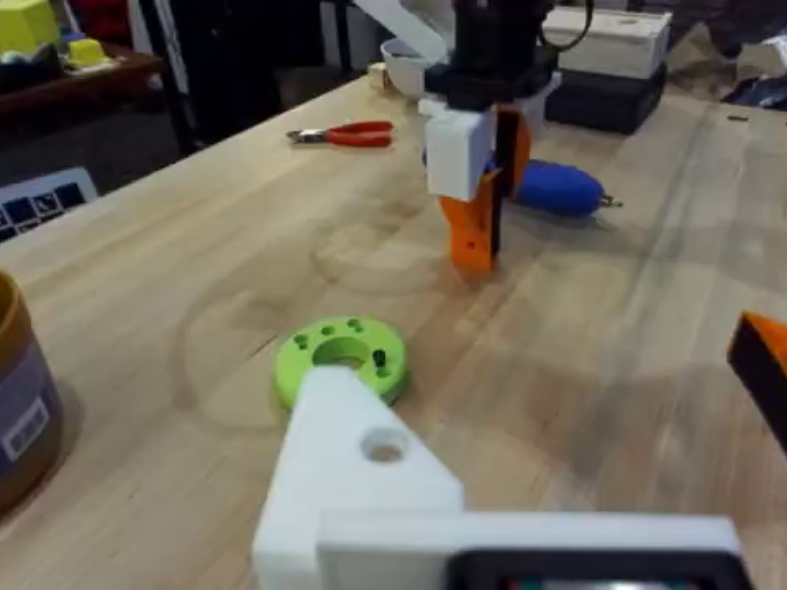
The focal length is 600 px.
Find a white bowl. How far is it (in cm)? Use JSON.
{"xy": [407, 66], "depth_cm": 81.9}
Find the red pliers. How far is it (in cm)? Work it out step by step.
Pixel: (368, 133)
Endpoints: (289, 134), (391, 134)
Apparent size = 391 − 289 = 102 px
Real size ≈ 12.9 cm
Depth = focal length × real size ÷ apparent size = 600 × 12.9 ÷ 102 = 75.9 cm
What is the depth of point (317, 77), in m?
2.477
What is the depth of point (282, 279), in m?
0.510
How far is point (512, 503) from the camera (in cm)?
33.3
